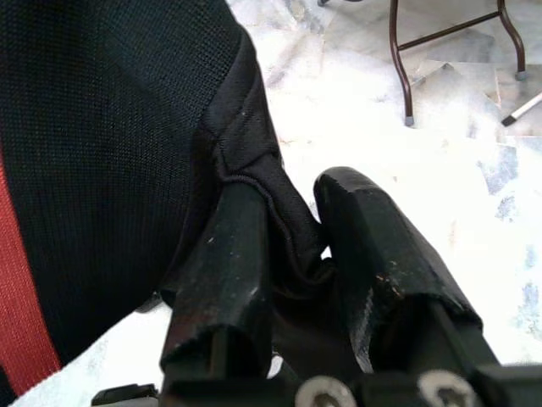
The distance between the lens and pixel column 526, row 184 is 96.7 cm.
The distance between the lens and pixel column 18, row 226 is 7.6 cm.
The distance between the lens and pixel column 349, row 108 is 106.4 cm.
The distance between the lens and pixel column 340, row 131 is 103.1 cm.
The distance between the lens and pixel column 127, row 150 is 8.3 cm.
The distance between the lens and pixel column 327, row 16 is 123.4 cm.
